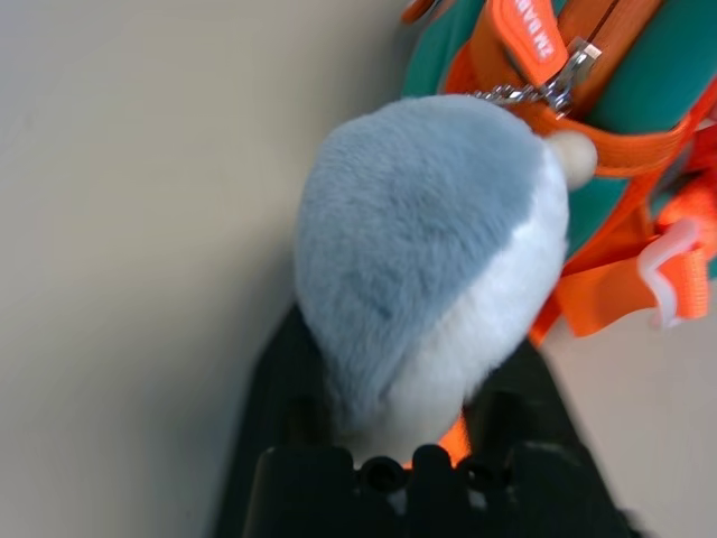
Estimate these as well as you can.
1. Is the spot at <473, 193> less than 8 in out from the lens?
yes
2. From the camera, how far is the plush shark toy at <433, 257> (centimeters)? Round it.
Estimated at 8 cm.
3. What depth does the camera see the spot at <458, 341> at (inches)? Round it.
Approximately 3 in.
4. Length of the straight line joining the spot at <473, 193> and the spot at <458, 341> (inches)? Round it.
Best guess: 1 in.
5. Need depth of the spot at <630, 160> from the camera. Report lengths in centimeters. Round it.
Looks like 13 cm.
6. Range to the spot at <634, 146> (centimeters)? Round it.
Somewhere near 13 cm.
